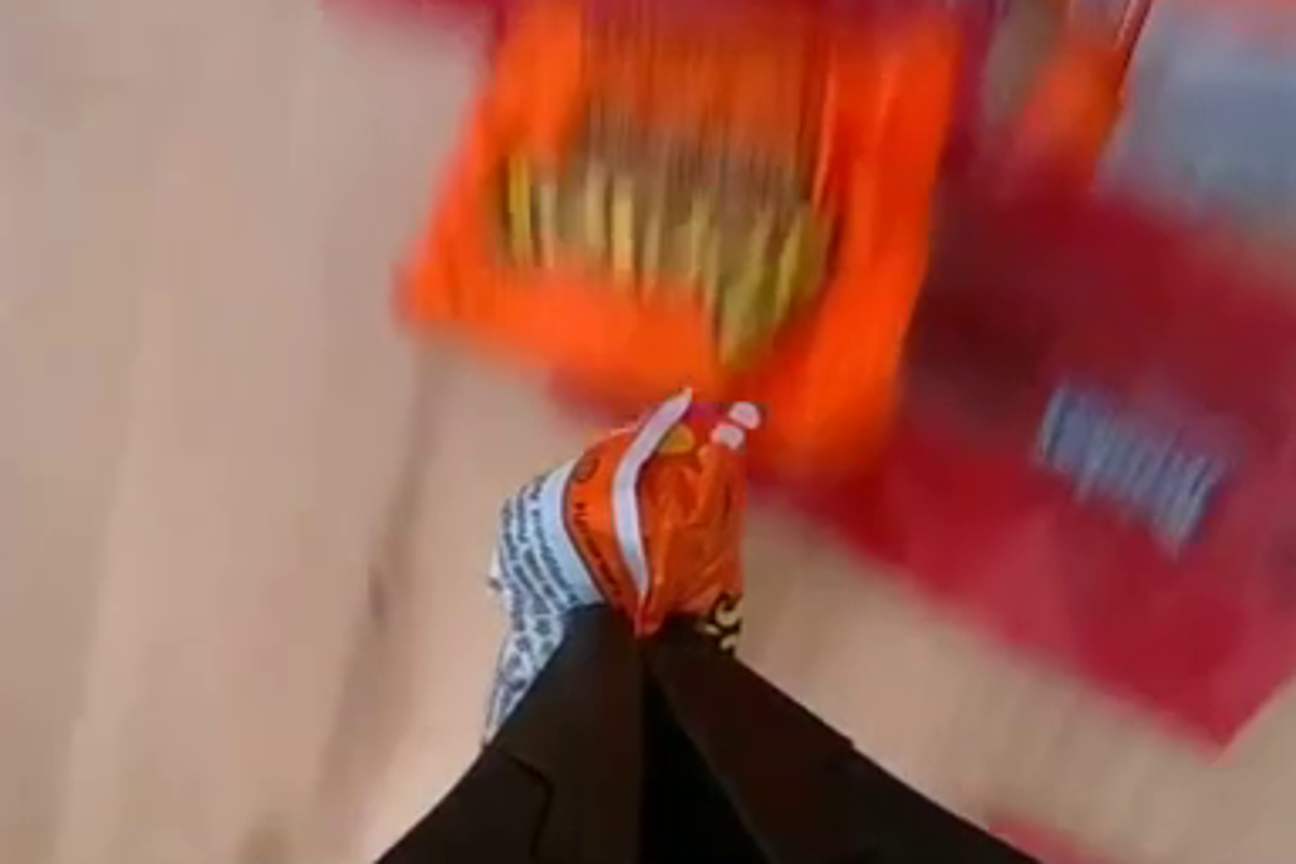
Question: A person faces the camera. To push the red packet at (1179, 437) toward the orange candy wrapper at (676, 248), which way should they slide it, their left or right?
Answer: Right.

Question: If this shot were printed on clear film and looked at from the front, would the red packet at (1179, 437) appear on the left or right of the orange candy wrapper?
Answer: Right.

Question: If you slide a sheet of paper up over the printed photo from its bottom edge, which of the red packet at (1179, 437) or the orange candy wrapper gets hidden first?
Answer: The red packet.

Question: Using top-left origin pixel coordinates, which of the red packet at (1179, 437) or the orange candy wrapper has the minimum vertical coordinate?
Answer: The orange candy wrapper.

